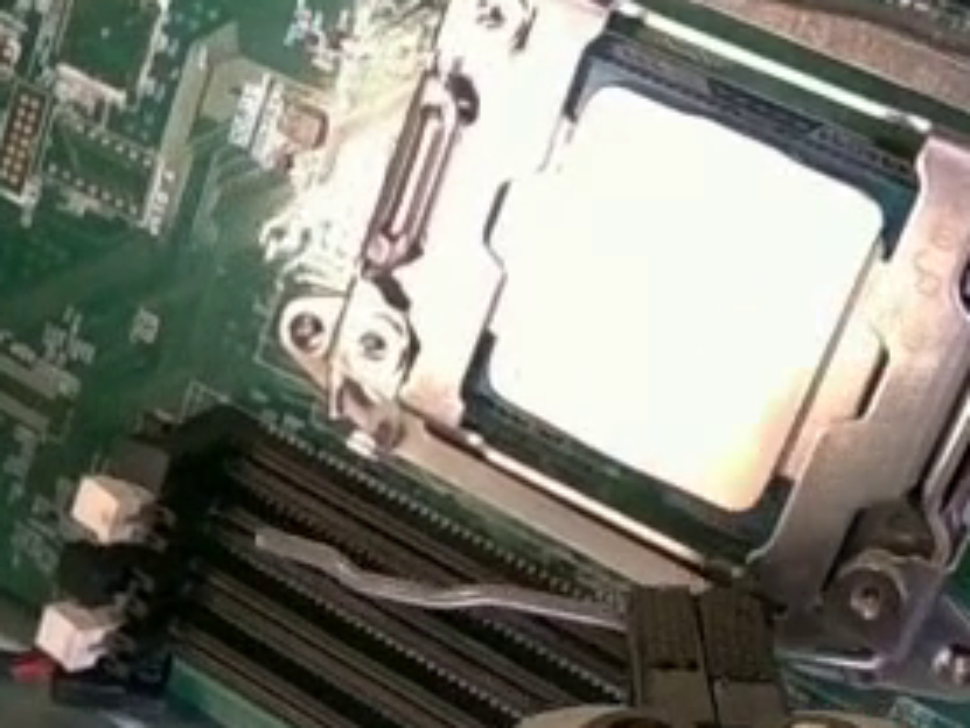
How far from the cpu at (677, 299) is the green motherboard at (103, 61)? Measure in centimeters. 9.2
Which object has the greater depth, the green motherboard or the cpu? green motherboard
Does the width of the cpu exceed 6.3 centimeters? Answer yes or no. no
